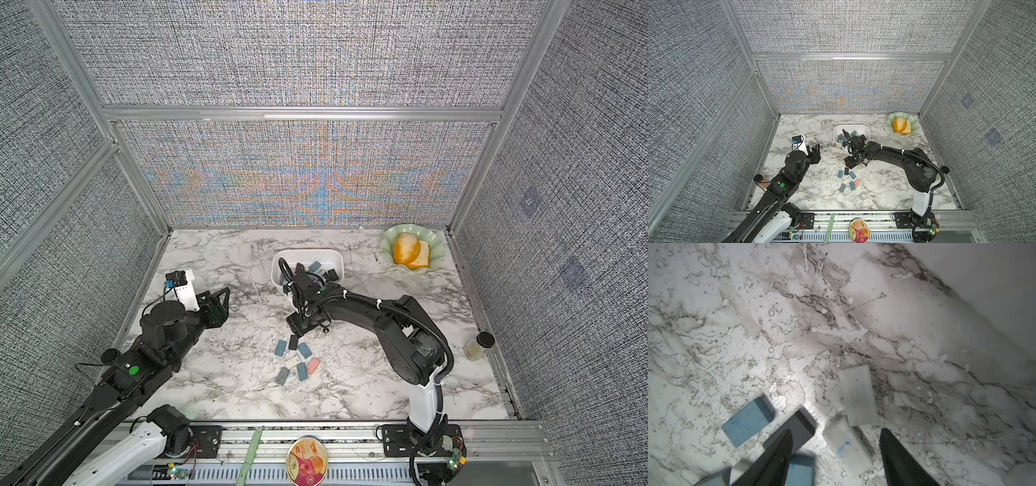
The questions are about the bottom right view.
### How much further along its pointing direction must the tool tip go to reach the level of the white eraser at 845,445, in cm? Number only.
1.4

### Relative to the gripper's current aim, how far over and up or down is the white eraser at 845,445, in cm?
right by 0.7 / down by 2.8

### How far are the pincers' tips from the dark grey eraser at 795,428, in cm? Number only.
4.8

